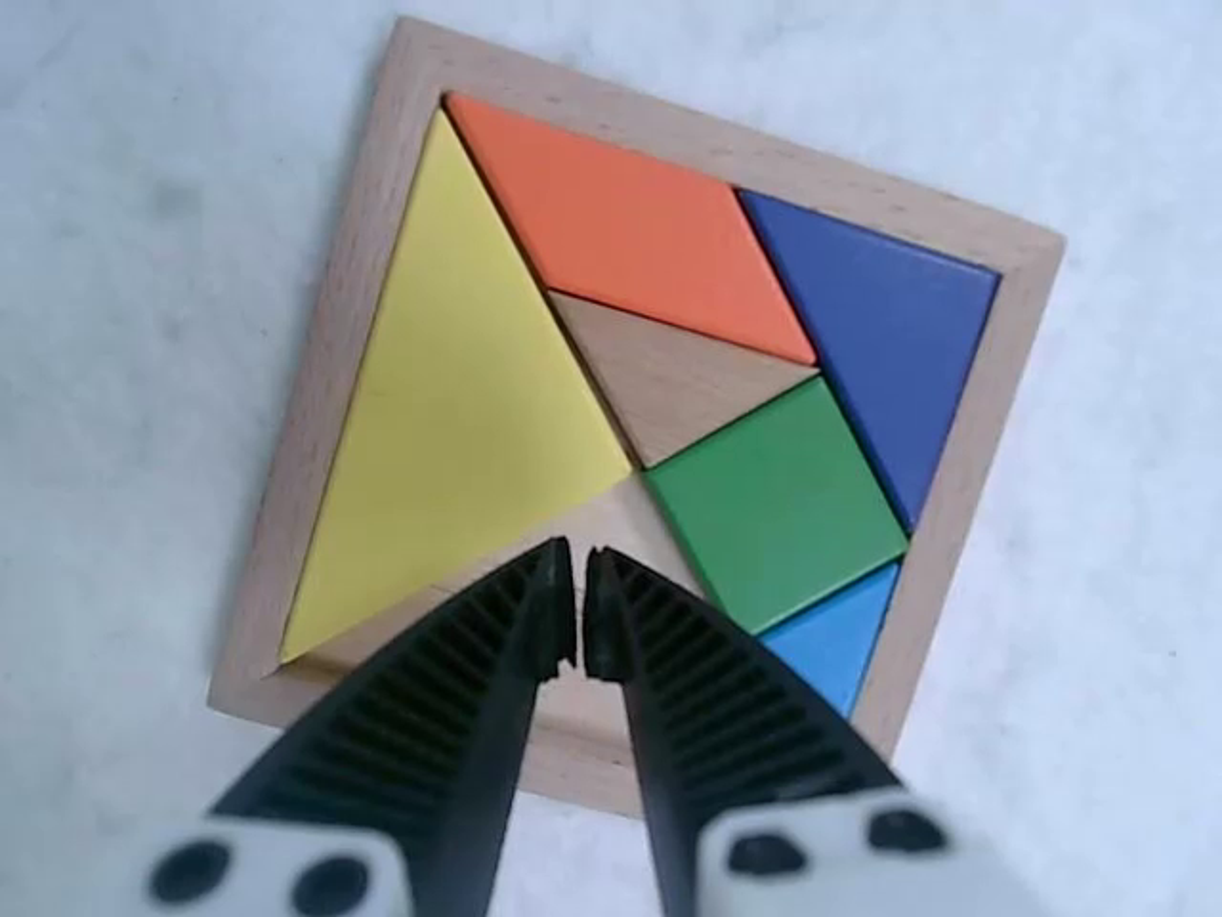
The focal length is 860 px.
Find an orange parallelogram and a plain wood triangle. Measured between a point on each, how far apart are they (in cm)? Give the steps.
Orange parallelogram: pixel (631, 230), depth ≈ 15.1 cm
Plain wood triangle: pixel (669, 390), depth ≈ 15.3 cm
Offset across the image ≈ 2.9 cm
Depth offset = 15.3 - 15.1 = 0.2 cm
Total distance = √(offset across the image² + depth offset²) = √(2.9² + 0.2²) = 2.9 cm
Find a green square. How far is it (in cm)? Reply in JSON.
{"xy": [772, 503], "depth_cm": 15.4}
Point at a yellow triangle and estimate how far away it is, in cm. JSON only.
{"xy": [449, 421], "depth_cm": 15.4}
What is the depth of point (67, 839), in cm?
15.8
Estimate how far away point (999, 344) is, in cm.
15.7
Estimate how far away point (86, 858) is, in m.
0.159
